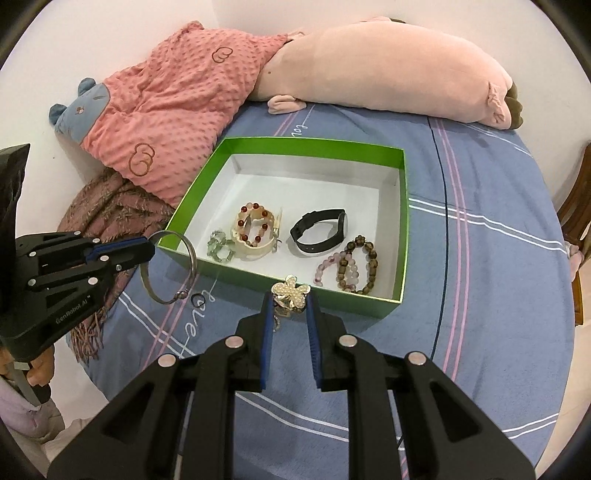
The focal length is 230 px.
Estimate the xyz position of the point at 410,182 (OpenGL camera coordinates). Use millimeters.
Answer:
(186, 92, -316)

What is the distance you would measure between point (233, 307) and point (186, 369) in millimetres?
206

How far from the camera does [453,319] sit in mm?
209

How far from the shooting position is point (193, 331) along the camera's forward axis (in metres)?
0.26

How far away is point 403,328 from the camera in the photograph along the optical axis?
22.0cm

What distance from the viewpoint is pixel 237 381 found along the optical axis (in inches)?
2.53

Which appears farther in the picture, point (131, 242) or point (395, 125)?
point (395, 125)

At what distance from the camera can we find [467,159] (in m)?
0.32

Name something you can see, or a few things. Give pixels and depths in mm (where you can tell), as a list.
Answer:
- long pink plush [388,62]: 320 mm
- pink dotted pillow [177,99]: 354 mm
- green box [404,221]: 213 mm
- brown-pink scarf [110,210]: 298 mm
- pearl flower brooch [292,291]: 122 mm
- silver bangle [192,254]

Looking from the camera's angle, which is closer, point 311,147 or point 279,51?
point 311,147

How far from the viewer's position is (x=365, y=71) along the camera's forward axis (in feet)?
1.14

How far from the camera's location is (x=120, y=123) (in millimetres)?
268

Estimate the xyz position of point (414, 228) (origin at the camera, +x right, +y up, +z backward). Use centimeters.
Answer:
(16.6, 1.6, -27.7)

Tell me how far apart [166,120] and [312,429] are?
525 mm

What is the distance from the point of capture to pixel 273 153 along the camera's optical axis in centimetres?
33.4

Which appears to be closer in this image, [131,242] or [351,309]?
[131,242]

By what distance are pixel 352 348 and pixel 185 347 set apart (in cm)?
25.6

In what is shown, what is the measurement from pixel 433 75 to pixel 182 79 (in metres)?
0.52
